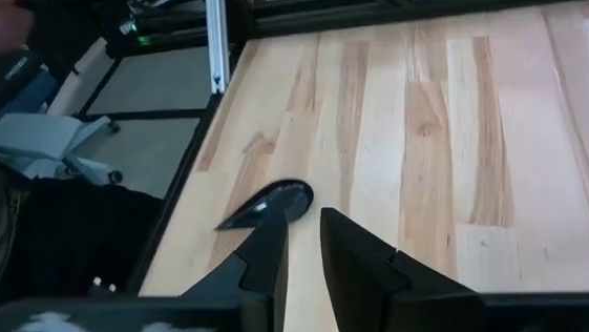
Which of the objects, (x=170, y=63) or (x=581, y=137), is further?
(x=170, y=63)

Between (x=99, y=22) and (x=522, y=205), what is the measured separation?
0.635 meters

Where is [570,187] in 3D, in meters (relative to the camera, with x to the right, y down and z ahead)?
(0.216, 0.017, 0.276)

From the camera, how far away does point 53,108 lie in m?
2.185

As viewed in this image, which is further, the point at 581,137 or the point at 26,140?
the point at 26,140

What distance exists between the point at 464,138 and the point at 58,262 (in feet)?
2.088

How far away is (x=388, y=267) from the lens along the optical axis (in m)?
0.070

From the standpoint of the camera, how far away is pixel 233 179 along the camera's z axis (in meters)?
0.370

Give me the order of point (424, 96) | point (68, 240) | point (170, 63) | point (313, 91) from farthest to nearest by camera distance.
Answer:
1. point (170, 63)
2. point (68, 240)
3. point (313, 91)
4. point (424, 96)

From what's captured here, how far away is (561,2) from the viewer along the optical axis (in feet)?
1.289

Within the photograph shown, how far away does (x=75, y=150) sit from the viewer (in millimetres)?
1754

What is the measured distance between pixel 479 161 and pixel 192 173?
29.3 cm

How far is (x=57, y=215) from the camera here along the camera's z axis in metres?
0.622

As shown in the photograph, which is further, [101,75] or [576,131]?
[101,75]

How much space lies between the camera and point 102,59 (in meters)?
2.407

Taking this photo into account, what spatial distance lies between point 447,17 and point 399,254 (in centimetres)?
44.1

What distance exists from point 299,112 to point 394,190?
14.8 cm

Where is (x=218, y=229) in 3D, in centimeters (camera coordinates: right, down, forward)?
(-7.0, 5.8, 31.2)

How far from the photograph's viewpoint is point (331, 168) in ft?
1.133

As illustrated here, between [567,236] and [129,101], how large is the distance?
84.66 inches

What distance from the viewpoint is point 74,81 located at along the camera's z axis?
91.60 inches

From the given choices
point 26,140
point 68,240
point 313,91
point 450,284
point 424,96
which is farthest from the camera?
point 26,140

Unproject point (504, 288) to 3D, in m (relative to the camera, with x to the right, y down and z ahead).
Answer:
(0.149, 0.087, 0.248)
